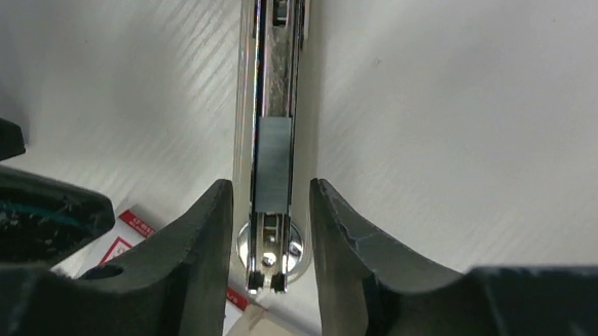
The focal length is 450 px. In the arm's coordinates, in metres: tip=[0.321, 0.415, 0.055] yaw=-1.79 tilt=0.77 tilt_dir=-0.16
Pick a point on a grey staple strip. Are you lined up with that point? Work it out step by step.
Grey staple strip: at (275, 125)
Where the gripper would land if it went straight down: (272, 179)
Offset right in the image ≈ 0.001 m
Offset up in the image ≈ 0.020 m
Image right, in the arm's axes = (cos(yaw), sin(yaw)) = (cos(-1.79), sin(-1.79)) = (-0.217, -0.976)
Image up, in the arm's axes = (-sin(yaw), cos(yaw)) = (0.976, -0.217)
Move = offset right × image right + offset up × image up = 0.001 × (-0.217, -0.976) + 0.020 × (0.976, -0.217) = (0.019, -0.005) m
Target = tip + move = (0.321, 0.415) + (0.019, -0.005) = (0.340, 0.410) m
Length of the move = √(0.019² + (-0.005)²) = 0.01965 m
Lined up (within 0.02 m)? 0.01965 < 0.02, so yes
